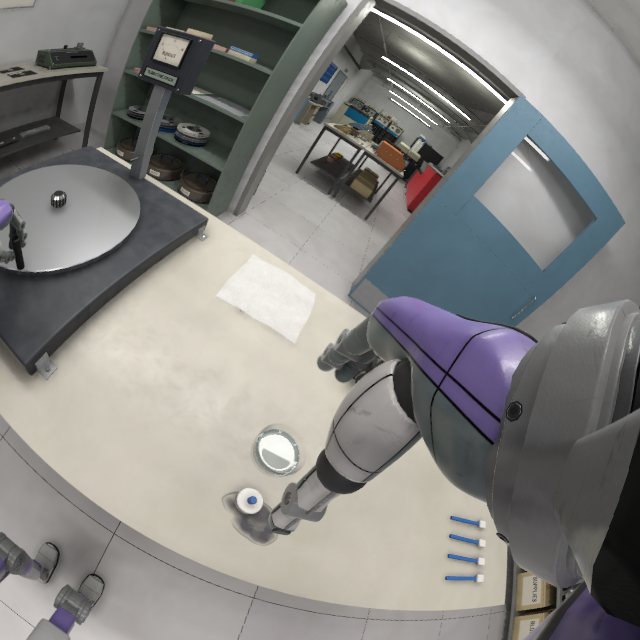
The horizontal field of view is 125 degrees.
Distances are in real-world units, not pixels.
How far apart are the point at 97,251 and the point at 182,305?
200 millimetres

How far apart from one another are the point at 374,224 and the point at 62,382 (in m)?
4.257

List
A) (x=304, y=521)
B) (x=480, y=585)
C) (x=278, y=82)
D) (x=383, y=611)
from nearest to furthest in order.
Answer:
(x=304, y=521)
(x=480, y=585)
(x=383, y=611)
(x=278, y=82)

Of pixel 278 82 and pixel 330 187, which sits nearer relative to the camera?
pixel 278 82

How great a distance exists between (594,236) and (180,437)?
8.242ft

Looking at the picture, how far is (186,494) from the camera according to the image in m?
0.328

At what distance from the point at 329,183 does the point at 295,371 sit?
436.7 cm

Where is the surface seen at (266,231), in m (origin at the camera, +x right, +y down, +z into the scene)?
(-0.469, -0.776, 2.459)

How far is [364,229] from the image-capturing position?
12.286 feet

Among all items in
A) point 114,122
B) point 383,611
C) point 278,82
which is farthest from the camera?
point 114,122

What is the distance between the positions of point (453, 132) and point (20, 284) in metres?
17.262

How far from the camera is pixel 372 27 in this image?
436.9cm

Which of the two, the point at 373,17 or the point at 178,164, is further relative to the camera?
the point at 373,17

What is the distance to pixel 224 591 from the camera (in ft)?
2.490

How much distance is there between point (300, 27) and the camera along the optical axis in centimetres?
107.1

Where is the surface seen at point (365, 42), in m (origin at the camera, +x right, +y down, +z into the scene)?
(1.403, -8.555, 6.060)

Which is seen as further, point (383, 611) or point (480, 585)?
point (383, 611)

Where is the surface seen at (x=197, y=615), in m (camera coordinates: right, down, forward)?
(-0.468, 1.129, 0.633)

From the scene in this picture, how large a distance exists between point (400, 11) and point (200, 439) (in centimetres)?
246.8

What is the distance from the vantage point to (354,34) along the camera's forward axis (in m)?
5.508

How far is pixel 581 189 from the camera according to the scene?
4.212 feet

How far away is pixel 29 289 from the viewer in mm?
308

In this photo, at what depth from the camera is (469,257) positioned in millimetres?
1899
